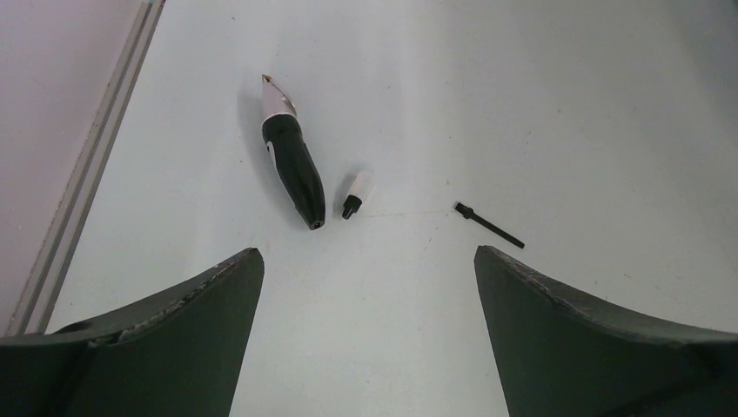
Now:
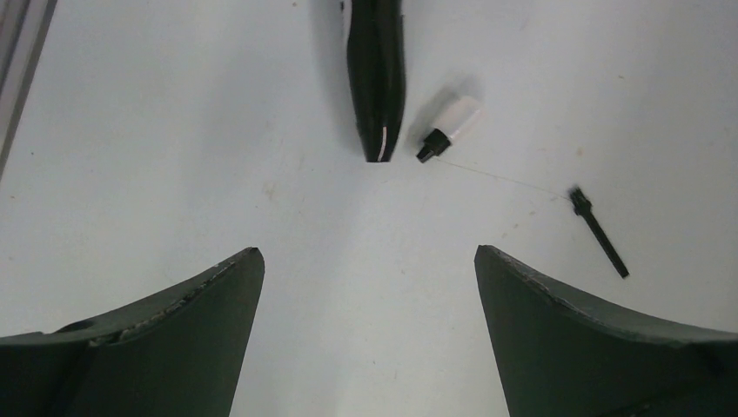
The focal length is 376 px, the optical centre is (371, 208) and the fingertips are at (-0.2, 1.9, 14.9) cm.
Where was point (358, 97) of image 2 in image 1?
[291, 189]
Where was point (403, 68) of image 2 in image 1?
[315, 170]
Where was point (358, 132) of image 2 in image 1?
[298, 211]
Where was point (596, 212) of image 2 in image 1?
[478, 212]
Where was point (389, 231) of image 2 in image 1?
[342, 273]
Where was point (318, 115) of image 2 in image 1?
[271, 215]
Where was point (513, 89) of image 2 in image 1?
[390, 162]
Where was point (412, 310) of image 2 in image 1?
[382, 326]
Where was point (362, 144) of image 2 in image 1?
[303, 218]
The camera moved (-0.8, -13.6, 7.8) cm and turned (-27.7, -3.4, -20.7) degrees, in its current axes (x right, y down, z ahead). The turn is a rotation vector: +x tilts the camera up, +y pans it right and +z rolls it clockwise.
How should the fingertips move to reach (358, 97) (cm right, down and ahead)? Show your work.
In image 1: (291, 189)
Lens distortion: small
Corrected for the turn = (291, 189) rotated by (27.7, 3.4, 20.7) degrees = (353, -39)
Shift in y = -39 − 97 = -136 px
Pixels from centre = -39 − 208 = -247 px
Depth = (focal length × move down − pixels from centre × move ahead) / shift = (376 × (-13.6) − (-247) × 7.8) / (-136) = (-5113.6 − (-1926.6)) / (-136) = -3187 / (-136) = 23.4 cm
Right of the camera = (x − centre x) × depth / focal length = (358 − 371) × 23.4 / 376 = -0.8 cm
Down from the camera = (y − centre y) × depth / focal length = (97 − 208) × 23.4 / 376 = -6.9 cm
Offset = (right, down, depth) − fingertips = (-0.8, -6.9, 23.4) − (-0.2, 1.9, 14.9) = (-0.6, -8.8, 8.5) cm
Would the fingertips close on that exact spot? no
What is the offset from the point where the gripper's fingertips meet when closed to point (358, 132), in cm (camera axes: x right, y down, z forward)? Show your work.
In image 1: (298, 211)
Lens distortion: small
Corrected for the turn = (298, 211) rotated by (27.7, 3.4, 20.7) degrees = (352, -7)
Shift in y = -7 − 132 = -139 px
Pixels from centre = -7 − 208 = -215 px
Depth = (focal length × move down − pixels from centre × move ahead) / shift = (376 × (-13.6) − (-215) × 7.8) / (-139) = (-5113.6 − (-1677)) / (-139) = -3436.6 / (-139) = 24.7 cm
Right of the camera = (x − centre x) × depth / focal length = (358 − 371) × 24.7 / 376 = -0.9 cm
Down from the camera = (y − centre y) × depth / focal length = (132 − 208) × 24.7 / 376 = -5.0 cm
Offset = (right, down, depth) − fingertips = (-0.9, -5.0, 24.7) − (-0.2, 1.9, 14.9) = (-0.7, -6.9, 9.8) cm
Would the fingertips close on that exact spot? no
